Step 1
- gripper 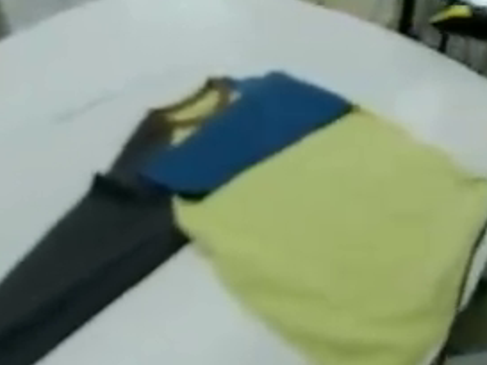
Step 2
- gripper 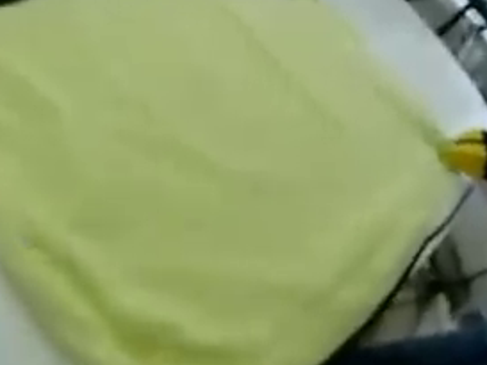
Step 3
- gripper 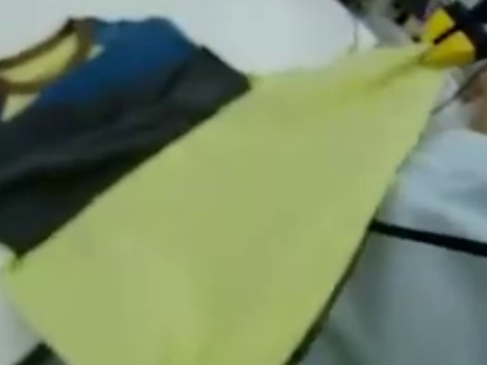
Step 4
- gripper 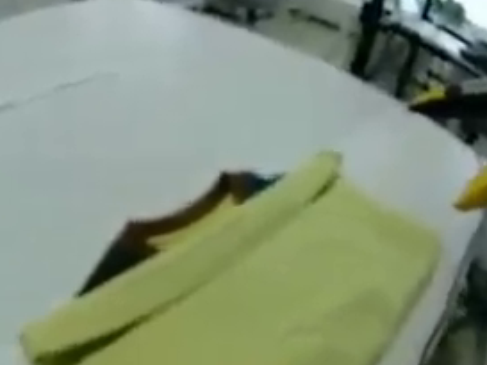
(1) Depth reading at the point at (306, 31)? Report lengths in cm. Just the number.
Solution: 409.2
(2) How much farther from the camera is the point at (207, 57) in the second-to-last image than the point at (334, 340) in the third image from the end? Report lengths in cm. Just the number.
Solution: 29.0
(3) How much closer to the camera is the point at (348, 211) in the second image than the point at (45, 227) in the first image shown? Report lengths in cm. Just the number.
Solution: 17.5
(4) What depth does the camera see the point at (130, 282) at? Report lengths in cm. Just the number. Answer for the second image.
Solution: 12.4
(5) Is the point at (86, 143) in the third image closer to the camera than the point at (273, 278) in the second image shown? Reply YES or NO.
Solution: NO
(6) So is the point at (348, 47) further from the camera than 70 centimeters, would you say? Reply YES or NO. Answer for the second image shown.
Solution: NO
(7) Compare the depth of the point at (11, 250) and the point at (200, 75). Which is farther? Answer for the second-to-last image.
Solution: point at (200, 75)
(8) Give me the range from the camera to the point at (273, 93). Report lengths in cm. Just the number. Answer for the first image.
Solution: 57.2
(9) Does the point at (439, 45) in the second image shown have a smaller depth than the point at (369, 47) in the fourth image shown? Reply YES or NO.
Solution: YES
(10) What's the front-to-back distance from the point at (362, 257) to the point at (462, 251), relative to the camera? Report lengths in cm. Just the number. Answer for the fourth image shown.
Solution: 5.7
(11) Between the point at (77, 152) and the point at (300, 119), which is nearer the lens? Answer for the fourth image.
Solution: point at (77, 152)
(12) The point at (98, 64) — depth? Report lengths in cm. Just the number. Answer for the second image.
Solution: 17.0
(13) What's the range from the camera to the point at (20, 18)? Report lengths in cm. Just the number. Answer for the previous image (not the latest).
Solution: 38.0
